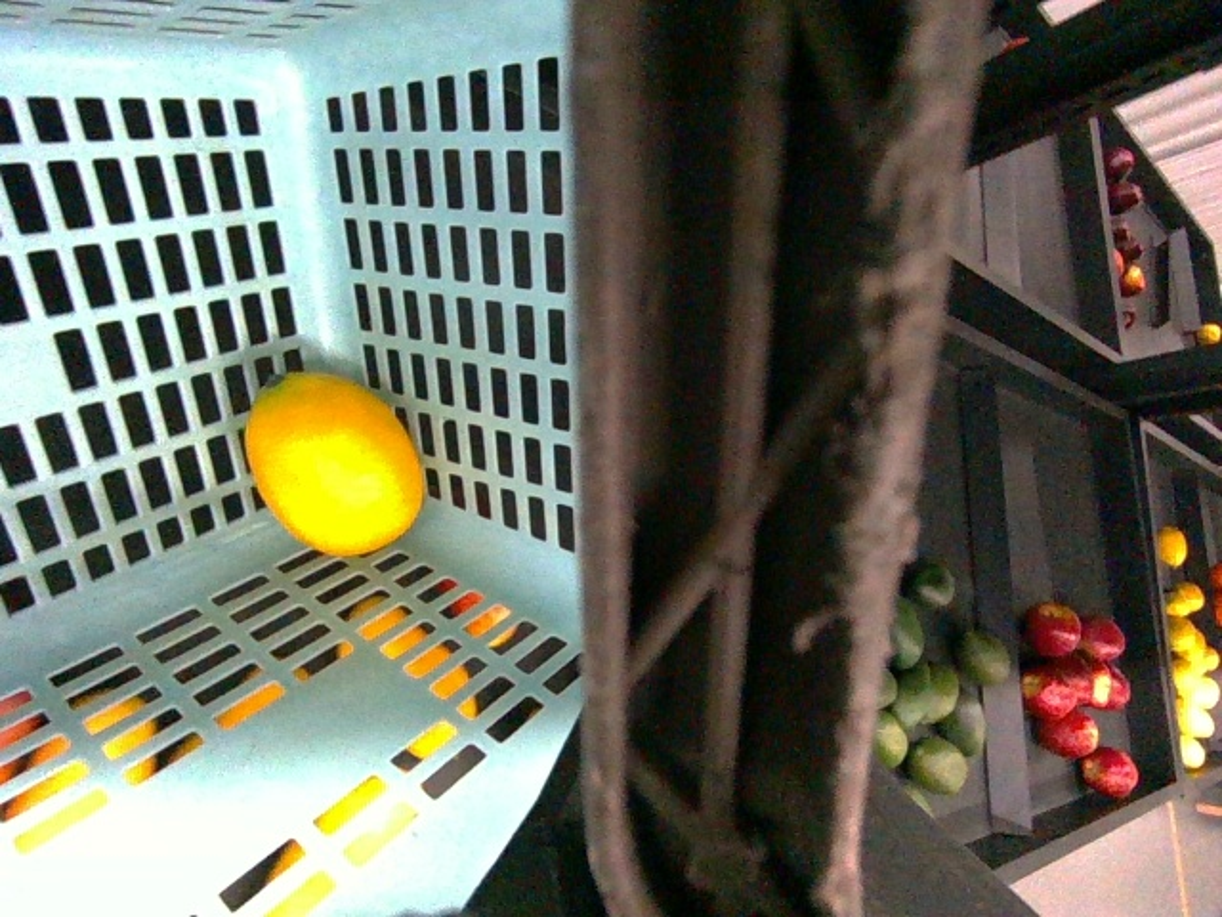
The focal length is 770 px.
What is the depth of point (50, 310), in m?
0.247
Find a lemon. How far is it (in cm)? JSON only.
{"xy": [335, 465], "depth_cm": 28.1}
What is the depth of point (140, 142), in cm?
25.4
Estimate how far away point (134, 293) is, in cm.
26.6
